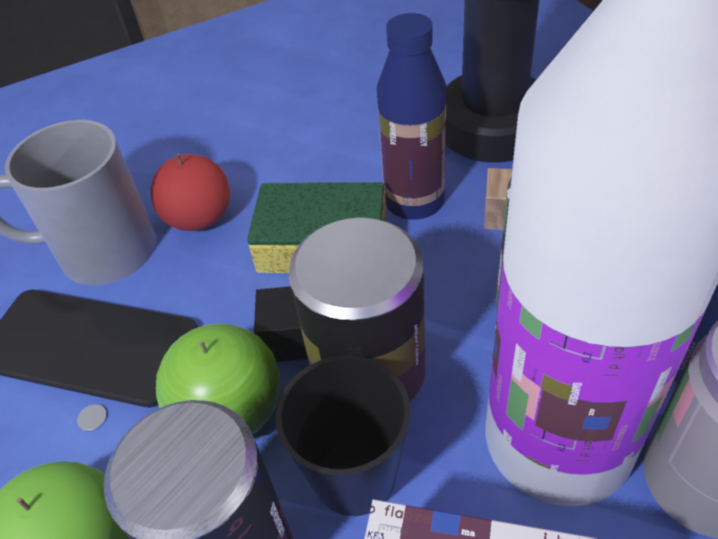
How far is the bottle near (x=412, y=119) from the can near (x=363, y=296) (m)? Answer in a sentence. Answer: The bottle near (x=412, y=119) and the can near (x=363, y=296) sit about 0.169 m from each other.
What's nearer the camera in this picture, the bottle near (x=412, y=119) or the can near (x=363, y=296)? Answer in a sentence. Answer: The bottle near (x=412, y=119) and the can near (x=363, y=296) differ in depth, and the closer of them is the can.
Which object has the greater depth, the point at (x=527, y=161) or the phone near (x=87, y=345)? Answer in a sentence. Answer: Between the point at (x=527, y=161) and the phone near (x=87, y=345), the greater distance from the camera belongs to the phone near (x=87, y=345).
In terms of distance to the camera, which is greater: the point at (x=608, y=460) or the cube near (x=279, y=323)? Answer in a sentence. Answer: Ranking the point at (x=608, y=460) and the cube near (x=279, y=323) by depth, the farther comes out as the cube near (x=279, y=323).
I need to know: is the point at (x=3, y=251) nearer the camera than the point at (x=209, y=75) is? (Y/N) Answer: Y
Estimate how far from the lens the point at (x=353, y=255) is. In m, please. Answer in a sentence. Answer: The camera sees the point at (x=353, y=255) at a depth of 0.391 m.
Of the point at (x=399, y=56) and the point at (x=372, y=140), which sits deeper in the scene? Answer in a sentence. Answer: Checking the point at (x=399, y=56) against the point at (x=372, y=140), the farther from the camera turns out to be the point at (x=372, y=140).
